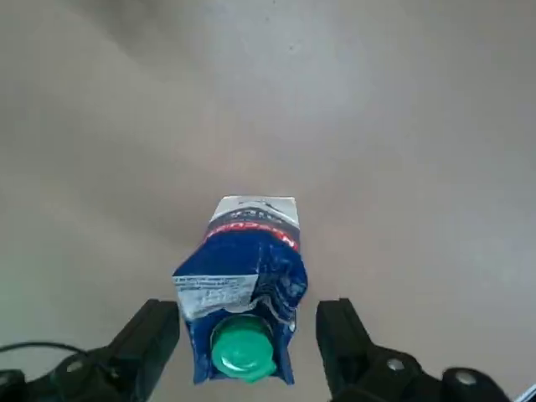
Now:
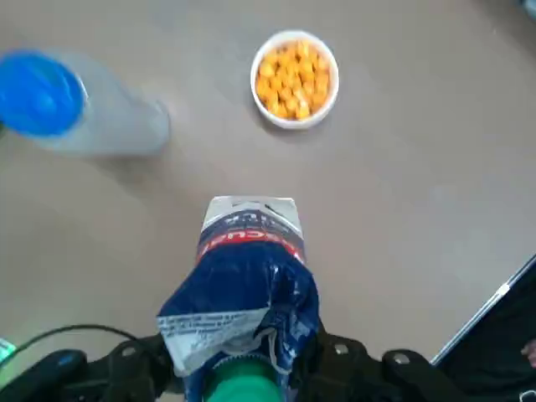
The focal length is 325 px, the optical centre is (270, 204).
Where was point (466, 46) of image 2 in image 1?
out of view
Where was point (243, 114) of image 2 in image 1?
out of view
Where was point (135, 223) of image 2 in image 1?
[129, 99]
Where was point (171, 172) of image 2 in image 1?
[188, 15]
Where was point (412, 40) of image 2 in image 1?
out of view
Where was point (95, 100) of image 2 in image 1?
out of view
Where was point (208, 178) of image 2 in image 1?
[246, 28]
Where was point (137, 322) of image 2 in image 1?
[129, 260]
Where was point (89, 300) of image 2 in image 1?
[57, 222]
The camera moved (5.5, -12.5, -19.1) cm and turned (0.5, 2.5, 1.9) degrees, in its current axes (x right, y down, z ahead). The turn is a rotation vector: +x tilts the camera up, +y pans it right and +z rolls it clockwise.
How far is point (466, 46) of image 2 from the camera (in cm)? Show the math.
Match in image 1: out of view, so can't triangulate
Depth: about 49.2 cm
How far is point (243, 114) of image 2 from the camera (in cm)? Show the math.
Match in image 1: out of view, so can't triangulate
Depth: about 48.8 cm
